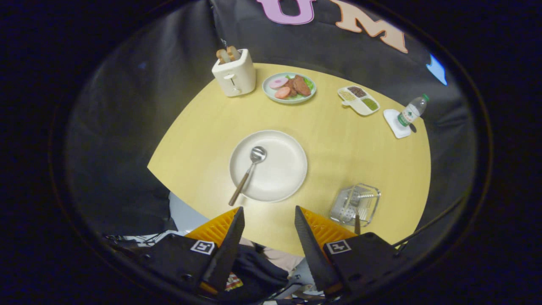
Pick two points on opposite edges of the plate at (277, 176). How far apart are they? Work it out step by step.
Real size ≈ 20.5 cm
Edge pixels: (229, 166), (307, 166)
Apparent size = 307 - 229 = 78 px
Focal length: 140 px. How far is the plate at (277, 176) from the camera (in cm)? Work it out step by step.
Distance from the camera = focal length × real size / apparent size = 140 × 20.5 / 78 = 36.8 cm
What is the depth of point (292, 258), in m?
0.462
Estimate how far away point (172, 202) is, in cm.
94.2
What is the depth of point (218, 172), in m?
0.382
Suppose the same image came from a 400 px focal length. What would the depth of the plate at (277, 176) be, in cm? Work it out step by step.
Distance from the camera = focal length × real size / apparent size = 400 × 20.5 / 78 = 105.1 cm
